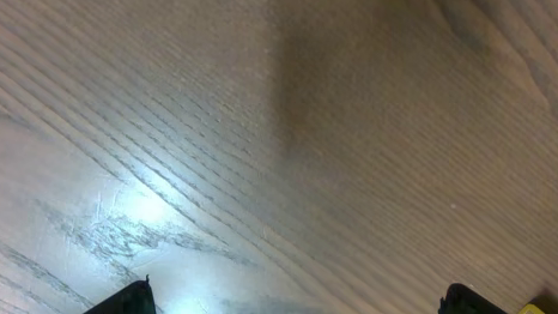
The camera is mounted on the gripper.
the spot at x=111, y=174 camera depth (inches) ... 8.9
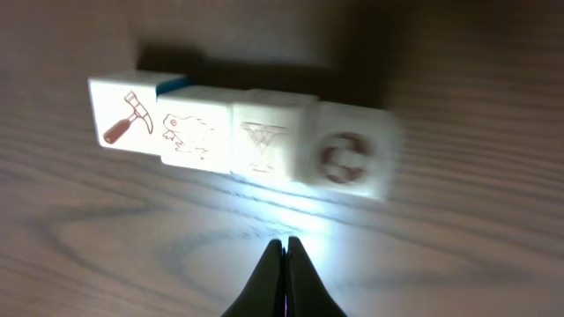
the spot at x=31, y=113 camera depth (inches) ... 6.3
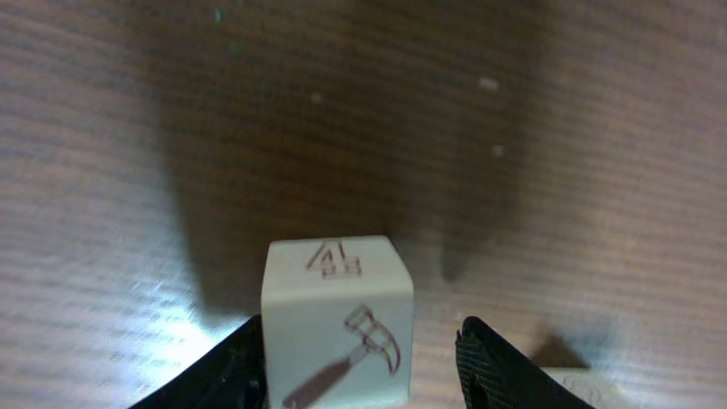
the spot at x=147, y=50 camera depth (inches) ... 3.1
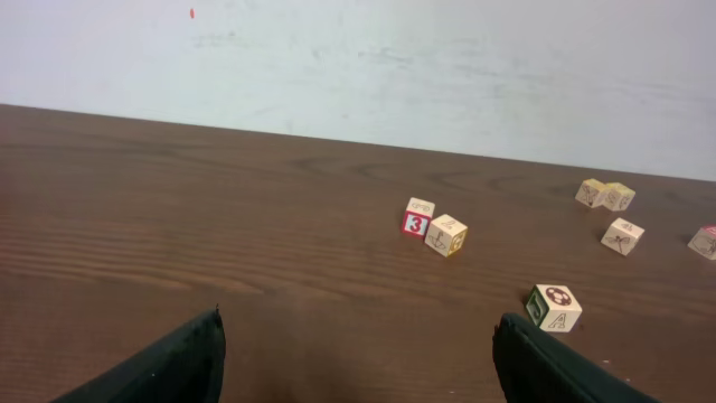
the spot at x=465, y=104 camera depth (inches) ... 22.8
